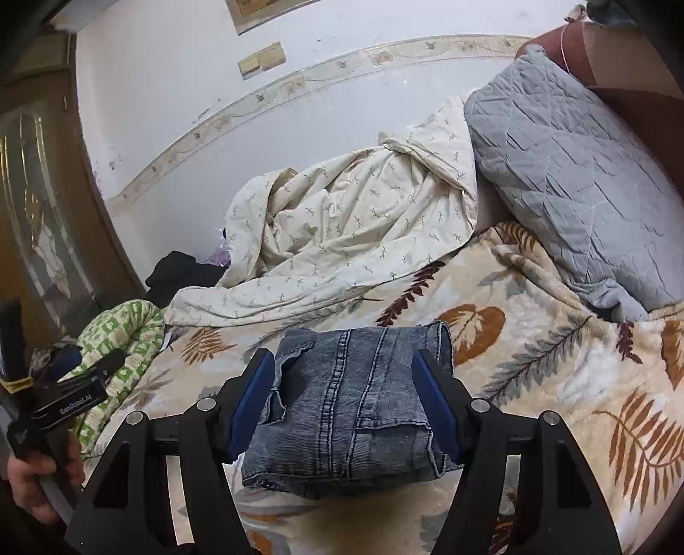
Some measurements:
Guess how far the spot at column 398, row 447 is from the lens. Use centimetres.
17 cm
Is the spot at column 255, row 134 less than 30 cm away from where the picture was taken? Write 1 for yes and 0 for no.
0
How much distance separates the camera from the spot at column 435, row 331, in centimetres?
27 cm
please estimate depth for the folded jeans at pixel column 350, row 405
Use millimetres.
221 mm
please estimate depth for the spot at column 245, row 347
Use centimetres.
46 cm
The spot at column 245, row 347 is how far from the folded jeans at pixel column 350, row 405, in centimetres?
30 cm
